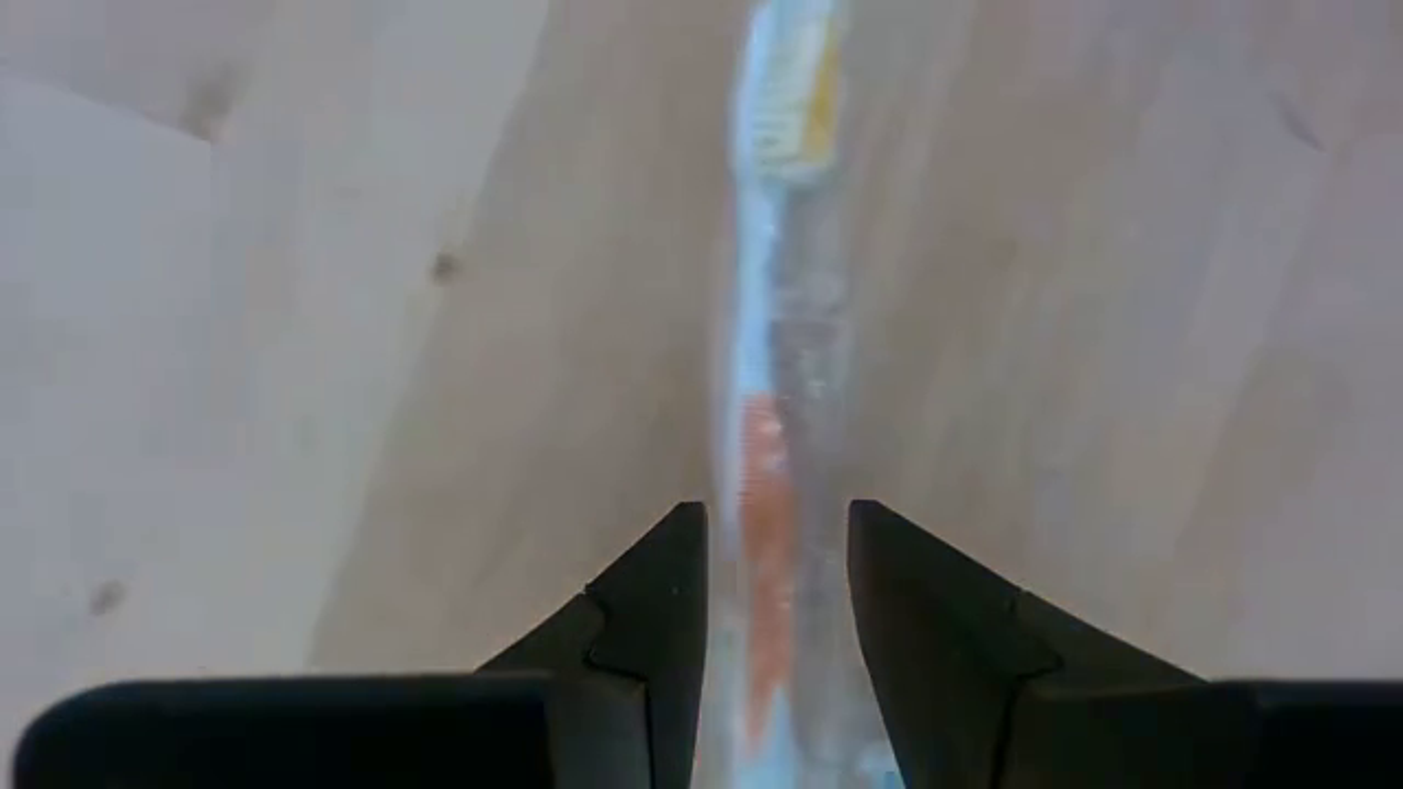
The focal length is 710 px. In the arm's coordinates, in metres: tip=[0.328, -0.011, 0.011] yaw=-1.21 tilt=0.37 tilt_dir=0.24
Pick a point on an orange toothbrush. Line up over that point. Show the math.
Orange toothbrush: pixel (766, 378)
Going straight down, the gripper lands at: (760, 510)
Gap right in the picture ≈ 0.001 m
Gap up in the picture ≈ 0.023 m
Picture right, in the arm's axes = (cos(yaw), sin(yaw)) = (cos(-1.21), sin(-1.21)) = (0.353, -0.936)
Picture up, in the arm's axes = (-sin(yaw), cos(yaw)) = (0.936, 0.353)
Move = gap right · picture right + gap up · picture up = 0.001 · (0.353, -0.936) + 0.023 · (0.936, 0.353) = (0.022, 0.007) m
New position = tip + move = (0.328, -0.011) + (0.022, 0.007) = (0.350, -0.004) m
Distance to move = √(0.022² + 0.007²) = 0.023 m
Lined up before moving (within 0.02 m)? 0.023 ≥ 0.02, so no
